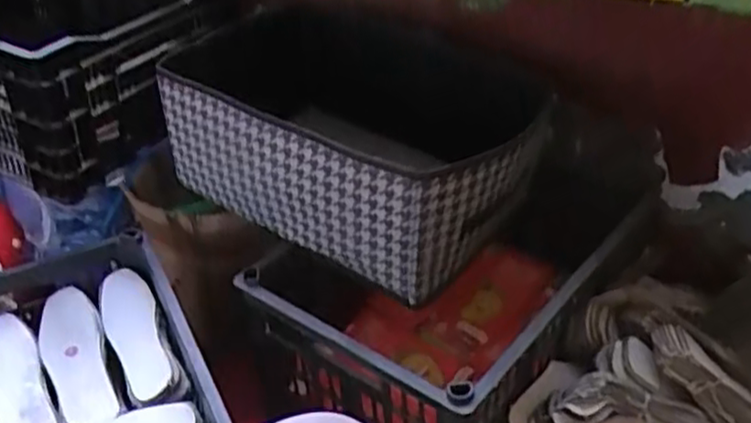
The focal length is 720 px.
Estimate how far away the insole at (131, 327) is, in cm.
88.8
